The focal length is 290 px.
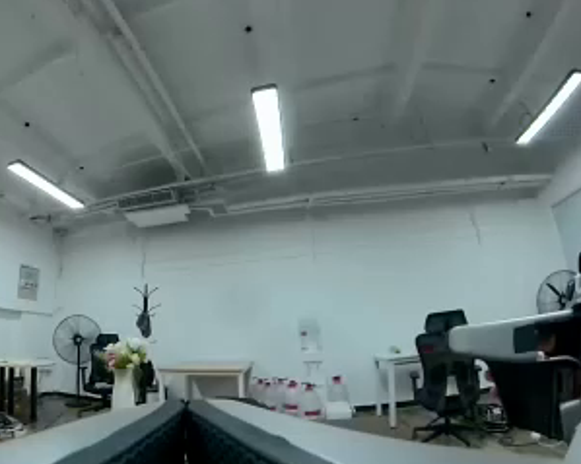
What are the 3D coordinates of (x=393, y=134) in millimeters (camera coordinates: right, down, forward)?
(1513, -1372, 4363)

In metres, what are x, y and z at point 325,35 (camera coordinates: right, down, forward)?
(0.440, -1.859, 2.700)

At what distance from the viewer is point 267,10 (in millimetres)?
2272

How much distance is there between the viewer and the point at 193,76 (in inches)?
103.51

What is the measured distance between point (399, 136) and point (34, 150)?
485.1 cm

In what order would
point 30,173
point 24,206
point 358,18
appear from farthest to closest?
point 24,206 → point 358,18 → point 30,173

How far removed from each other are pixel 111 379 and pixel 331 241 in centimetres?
343.7

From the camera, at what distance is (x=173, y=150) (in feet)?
10.559

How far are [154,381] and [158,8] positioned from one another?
3973 millimetres

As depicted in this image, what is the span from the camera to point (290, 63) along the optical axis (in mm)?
2871

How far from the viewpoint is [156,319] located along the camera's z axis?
3680 mm

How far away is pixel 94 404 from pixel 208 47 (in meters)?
4.569

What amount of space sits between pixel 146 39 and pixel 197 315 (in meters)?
3.275

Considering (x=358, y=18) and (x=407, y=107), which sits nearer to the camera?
(x=358, y=18)

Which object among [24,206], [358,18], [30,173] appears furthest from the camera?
[24,206]

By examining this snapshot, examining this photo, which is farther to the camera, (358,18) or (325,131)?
(325,131)

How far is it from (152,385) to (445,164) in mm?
4982

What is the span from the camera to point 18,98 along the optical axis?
1.906 m

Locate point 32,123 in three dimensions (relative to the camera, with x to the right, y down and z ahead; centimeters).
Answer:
(-260.7, -127.9, 222.9)

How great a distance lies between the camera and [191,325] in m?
3.666

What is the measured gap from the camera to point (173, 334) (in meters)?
3.609

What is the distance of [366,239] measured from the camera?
13.403ft

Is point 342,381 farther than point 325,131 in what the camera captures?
No
